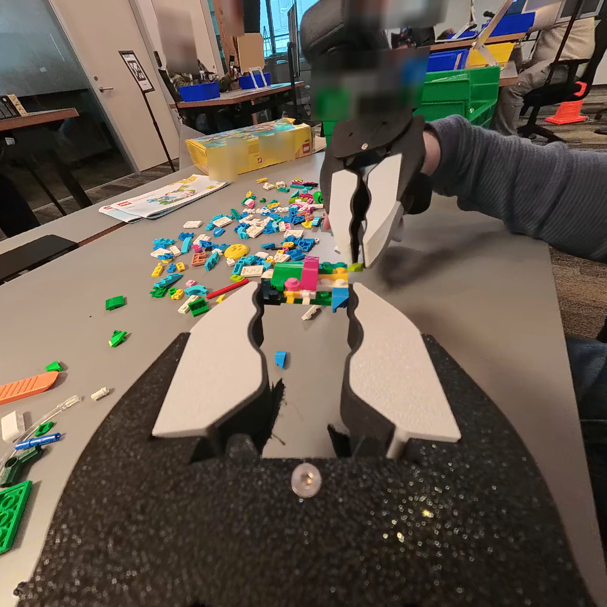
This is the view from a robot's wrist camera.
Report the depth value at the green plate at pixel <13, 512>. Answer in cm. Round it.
14cm
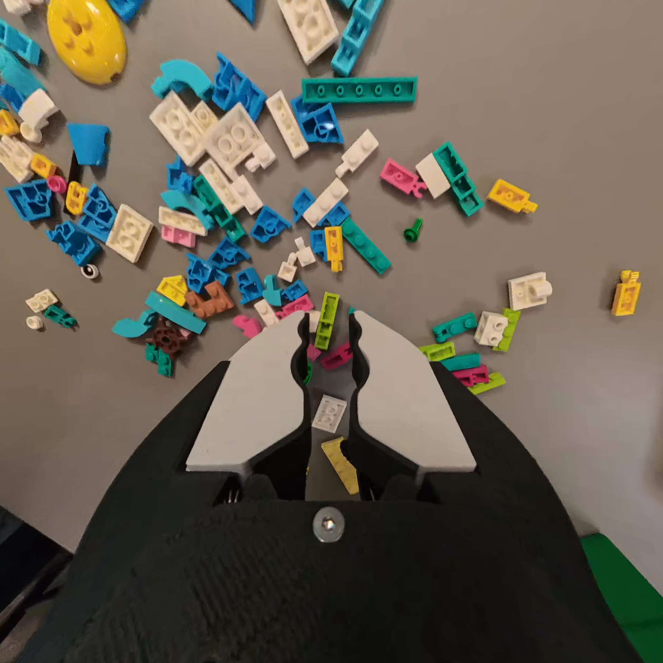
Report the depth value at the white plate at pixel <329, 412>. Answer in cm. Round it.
18cm
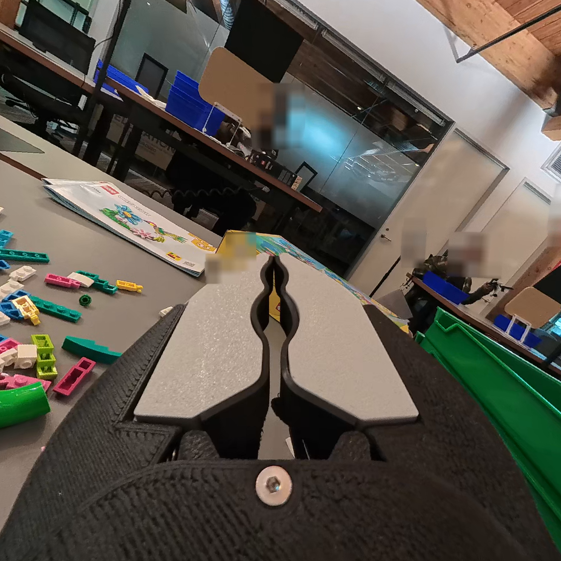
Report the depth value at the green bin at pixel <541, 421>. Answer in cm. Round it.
14cm
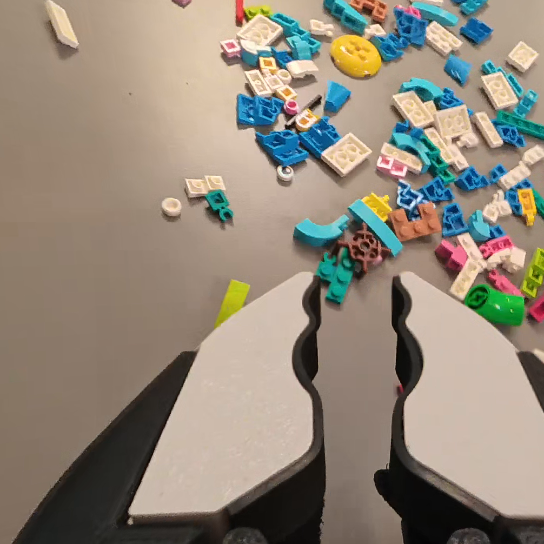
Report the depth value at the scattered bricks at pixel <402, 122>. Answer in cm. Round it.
25cm
